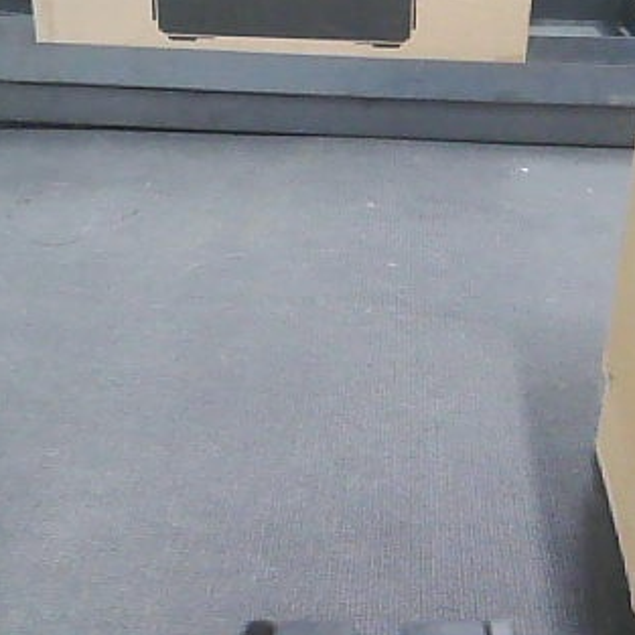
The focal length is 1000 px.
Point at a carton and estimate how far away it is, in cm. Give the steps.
Pixel: (467, 5)
Opposite edges: (35, 9), (530, 9)
Size in pixels = 530 - 35 = 495 px
True size ≈ 46.9 cm
Distance = focal length · true size / size in pixels = 1000 · 46.9 / 495 = 94.7 cm
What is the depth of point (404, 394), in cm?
60.3
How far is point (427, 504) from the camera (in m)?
0.514
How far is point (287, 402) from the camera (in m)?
0.590
